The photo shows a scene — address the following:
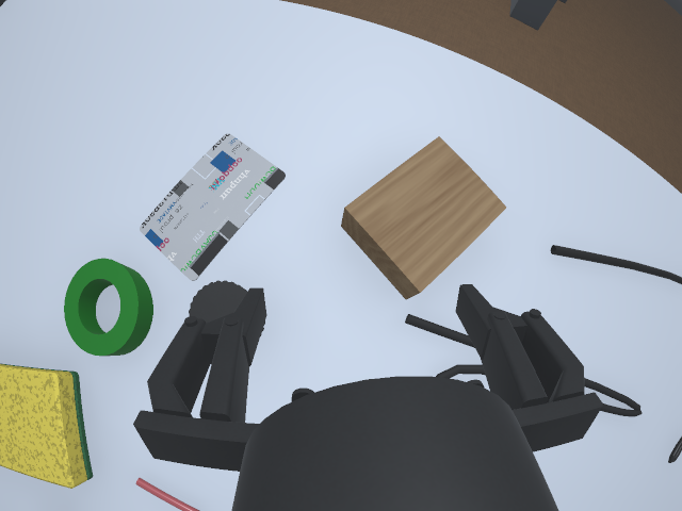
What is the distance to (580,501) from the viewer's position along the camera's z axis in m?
0.16

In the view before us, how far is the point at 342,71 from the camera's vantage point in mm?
232

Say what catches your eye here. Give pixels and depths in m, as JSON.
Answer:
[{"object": "card", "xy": [210, 204], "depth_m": 0.199}, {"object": "block", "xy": [421, 216], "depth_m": 0.175}, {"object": "sponge", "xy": [43, 425], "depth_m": 0.134}]

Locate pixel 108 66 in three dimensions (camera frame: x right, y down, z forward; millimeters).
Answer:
(-205, -167, 226)

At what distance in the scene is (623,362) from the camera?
191 mm

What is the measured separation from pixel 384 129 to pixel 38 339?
0.917 feet

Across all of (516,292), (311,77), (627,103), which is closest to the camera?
(516,292)

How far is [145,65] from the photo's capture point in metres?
0.23

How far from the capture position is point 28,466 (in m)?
0.12

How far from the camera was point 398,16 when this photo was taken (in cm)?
117.4

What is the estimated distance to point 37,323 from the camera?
17.2 cm

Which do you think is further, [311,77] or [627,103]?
[627,103]

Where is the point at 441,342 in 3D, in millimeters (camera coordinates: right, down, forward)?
(58, 50, 189)

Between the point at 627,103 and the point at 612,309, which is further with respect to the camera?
the point at 627,103

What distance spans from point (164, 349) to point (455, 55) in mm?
304

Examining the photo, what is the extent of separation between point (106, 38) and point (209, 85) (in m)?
0.16

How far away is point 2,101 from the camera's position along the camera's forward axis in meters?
0.21

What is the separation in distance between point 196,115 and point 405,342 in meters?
0.20
